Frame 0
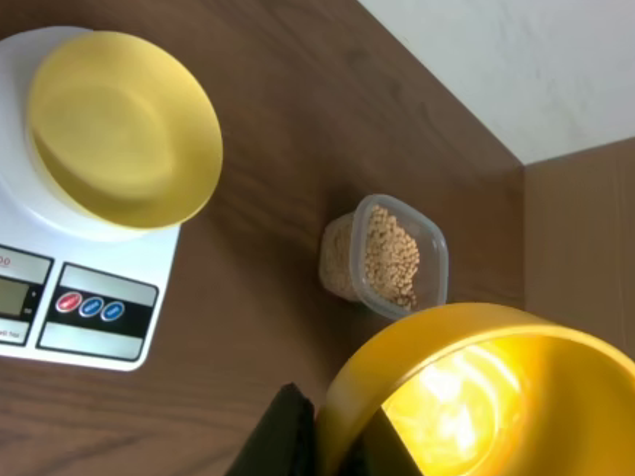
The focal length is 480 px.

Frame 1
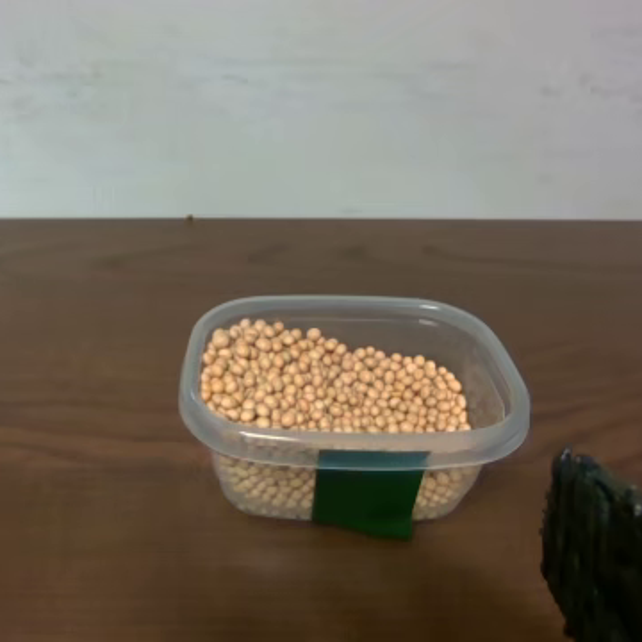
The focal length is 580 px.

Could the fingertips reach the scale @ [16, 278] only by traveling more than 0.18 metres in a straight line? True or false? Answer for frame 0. True.
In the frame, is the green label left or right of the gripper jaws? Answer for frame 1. Right.
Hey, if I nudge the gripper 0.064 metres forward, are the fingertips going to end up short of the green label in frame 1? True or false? True.
